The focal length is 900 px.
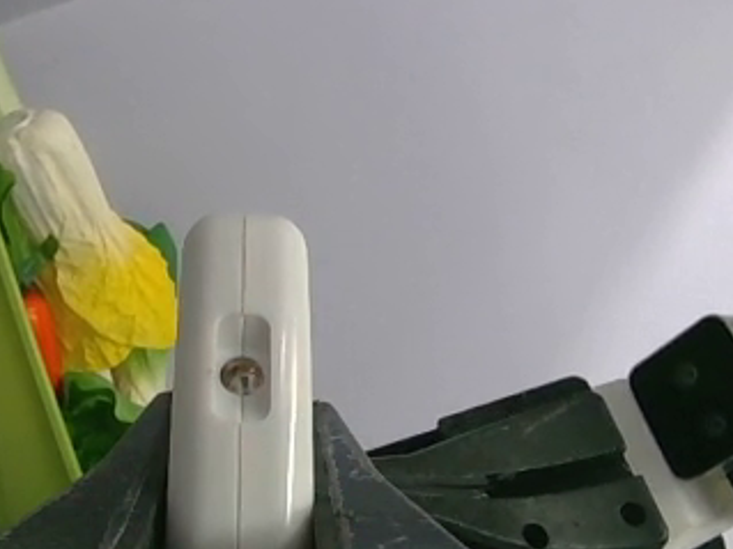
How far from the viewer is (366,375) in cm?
87.0

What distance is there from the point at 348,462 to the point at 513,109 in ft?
2.81

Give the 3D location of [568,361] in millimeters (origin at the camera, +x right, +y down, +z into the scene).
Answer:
(193, 85, 882)

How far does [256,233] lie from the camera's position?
0.377ft

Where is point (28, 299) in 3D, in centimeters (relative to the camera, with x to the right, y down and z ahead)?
(-23.8, 1.8, 61.7)

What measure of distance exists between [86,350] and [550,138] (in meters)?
0.52

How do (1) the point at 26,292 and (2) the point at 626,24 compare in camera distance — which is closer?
(1) the point at 26,292

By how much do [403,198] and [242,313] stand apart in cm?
80.6

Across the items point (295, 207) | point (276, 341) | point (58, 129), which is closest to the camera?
point (276, 341)

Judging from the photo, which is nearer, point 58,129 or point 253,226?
point 253,226

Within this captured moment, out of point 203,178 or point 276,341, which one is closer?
point 276,341

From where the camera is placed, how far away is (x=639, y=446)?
0.29 m

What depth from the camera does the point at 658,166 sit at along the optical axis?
0.93 metres

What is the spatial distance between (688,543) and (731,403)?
0.05 metres

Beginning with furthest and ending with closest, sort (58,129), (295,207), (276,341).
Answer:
(295,207)
(58,129)
(276,341)

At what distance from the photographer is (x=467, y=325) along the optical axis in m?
0.89

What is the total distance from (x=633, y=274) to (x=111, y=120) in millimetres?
548

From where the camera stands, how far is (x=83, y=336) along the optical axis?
2.134 ft

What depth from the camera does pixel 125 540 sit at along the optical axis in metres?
0.08

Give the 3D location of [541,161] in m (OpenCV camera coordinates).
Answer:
(0.173, -0.112, 0.922)

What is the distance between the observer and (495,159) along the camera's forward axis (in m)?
0.92

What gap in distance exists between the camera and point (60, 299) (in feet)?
2.10

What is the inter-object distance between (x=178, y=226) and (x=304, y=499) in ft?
2.71
